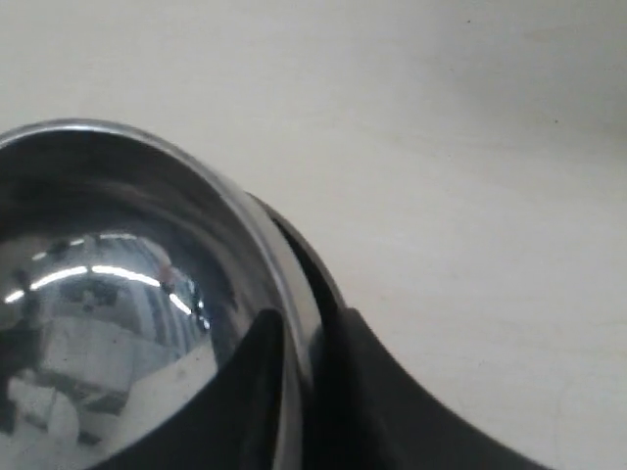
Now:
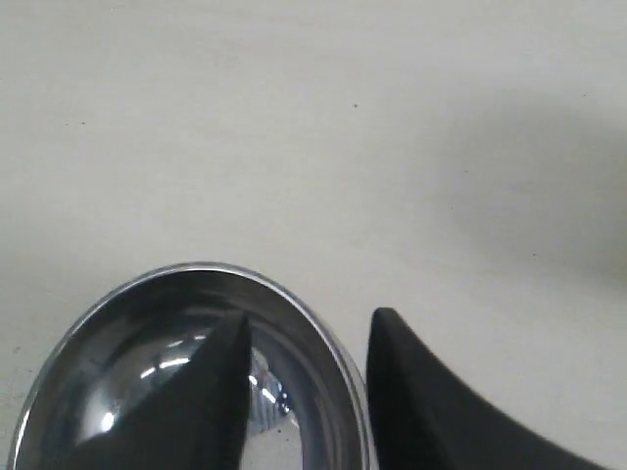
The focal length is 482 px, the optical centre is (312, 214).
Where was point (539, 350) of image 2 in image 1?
[562, 236]
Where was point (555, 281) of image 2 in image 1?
[583, 151]
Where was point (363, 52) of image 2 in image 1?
out of view
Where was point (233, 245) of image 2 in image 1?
[176, 134]
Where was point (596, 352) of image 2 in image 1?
out of view
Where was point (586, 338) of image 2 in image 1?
[621, 218]
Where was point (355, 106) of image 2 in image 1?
out of view
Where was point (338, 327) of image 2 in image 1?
[310, 226]
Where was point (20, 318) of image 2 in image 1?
out of view
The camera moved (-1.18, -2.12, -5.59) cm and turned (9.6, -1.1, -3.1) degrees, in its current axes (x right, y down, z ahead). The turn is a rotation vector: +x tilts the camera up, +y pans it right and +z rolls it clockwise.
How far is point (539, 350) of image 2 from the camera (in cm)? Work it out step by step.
In image 1: (562, 236)
Lens distortion: small
Corrected for the turn = (562, 236) rotated by (-9.6, 1.1, 3.1) degrees = (576, 333)
Shift in x = 576 - 539 = 37 px
Pixels from centre = 576 - 312 = 264 px
Depth = (focal length × move right - pixels from centre × move ahead) / shift = (482 × (-1.18) - 264 × (-5.59)) / 37 = (-568.76 - (-1475.76)) / 37 = 907 / 37 = 24.5 cm
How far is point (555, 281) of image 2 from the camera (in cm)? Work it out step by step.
In image 1: (583, 151)
Lens distortion: small
Corrected for the turn = (583, 151) rotated by (-9.6, 1.1, 3.1) degrees = (595, 247)
Shift in x = 595 - 555 = 40 px
Pixels from centre = 595 - 312 = 283 px
Depth = (focal length × move right - pixels from centre × move ahead) / shift = (482 × (-1.18) - 283 × (-5.59)) / 40 = (-568.76 - (-1581.97)) / 40 = 1013.21 / 40 = 25.3 cm
